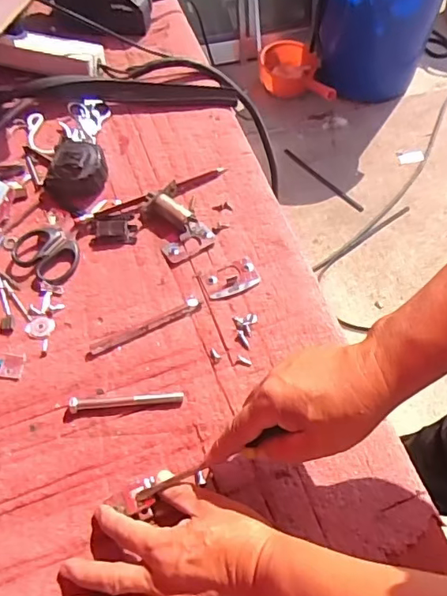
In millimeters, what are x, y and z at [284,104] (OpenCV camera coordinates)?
(193, -601, 1644)

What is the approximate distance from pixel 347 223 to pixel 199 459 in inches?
43.29

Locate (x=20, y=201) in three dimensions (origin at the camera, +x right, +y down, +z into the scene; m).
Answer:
(-0.220, -0.104, 0.580)

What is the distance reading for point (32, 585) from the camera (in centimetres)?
39.5

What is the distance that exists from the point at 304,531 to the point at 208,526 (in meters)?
0.09

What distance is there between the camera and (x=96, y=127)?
0.64m

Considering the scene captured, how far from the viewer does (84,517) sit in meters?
0.42

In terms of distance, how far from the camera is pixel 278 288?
0.53m

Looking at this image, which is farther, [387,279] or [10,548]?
[387,279]

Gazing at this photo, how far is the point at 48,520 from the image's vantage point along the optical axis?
1.375ft

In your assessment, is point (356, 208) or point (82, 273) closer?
point (82, 273)

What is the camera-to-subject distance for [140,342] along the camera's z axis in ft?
1.63

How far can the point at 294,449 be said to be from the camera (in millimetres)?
360

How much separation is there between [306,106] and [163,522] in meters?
1.50

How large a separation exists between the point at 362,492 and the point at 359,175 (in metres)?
1.23

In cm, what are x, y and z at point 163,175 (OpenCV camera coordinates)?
(-6.8, -13.9, 60.4)

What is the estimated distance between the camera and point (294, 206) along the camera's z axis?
1.44 metres

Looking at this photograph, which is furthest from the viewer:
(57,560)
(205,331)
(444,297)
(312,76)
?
(312,76)

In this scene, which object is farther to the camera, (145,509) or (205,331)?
(205,331)

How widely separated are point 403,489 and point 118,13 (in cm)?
65.9

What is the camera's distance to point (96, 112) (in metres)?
0.65

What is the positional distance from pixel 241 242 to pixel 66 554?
335mm

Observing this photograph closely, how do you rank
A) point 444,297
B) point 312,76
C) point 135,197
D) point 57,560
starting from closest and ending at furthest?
point 444,297
point 57,560
point 135,197
point 312,76
